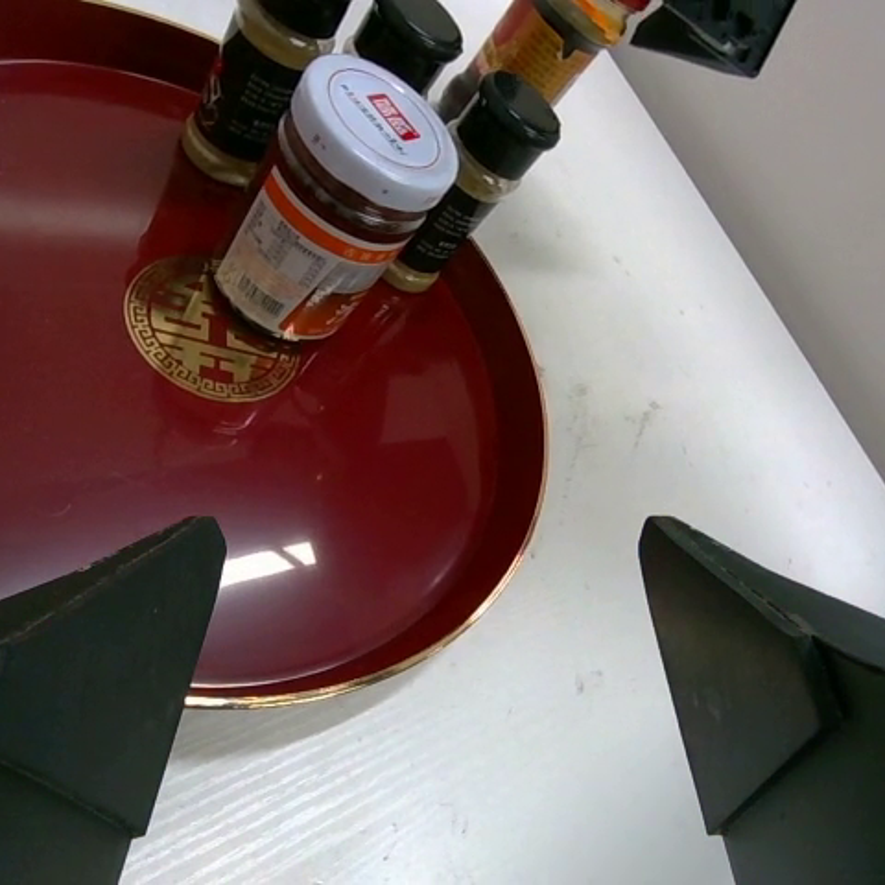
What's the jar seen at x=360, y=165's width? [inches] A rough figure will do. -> approximately 2 inches
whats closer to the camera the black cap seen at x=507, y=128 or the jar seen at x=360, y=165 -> the jar
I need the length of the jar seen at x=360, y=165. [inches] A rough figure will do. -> approximately 4 inches
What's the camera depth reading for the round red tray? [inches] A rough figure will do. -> approximately 9 inches
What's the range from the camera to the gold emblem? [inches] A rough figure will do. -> approximately 11 inches
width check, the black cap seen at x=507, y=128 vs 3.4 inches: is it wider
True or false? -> false
